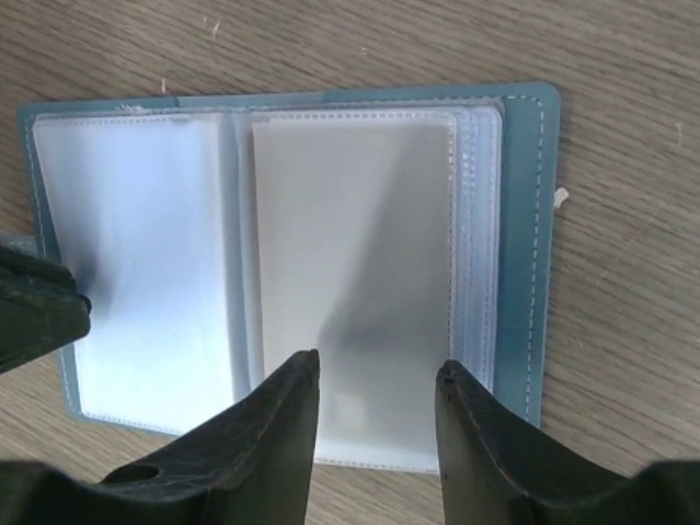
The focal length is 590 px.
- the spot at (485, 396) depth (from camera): 11.2 centimeters
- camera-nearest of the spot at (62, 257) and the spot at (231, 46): the spot at (231, 46)
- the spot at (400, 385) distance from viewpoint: 15.6 centimeters
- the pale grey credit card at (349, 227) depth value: 15.2 centimeters
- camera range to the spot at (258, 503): 8.3 centimeters
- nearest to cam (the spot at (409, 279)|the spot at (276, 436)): the spot at (276, 436)
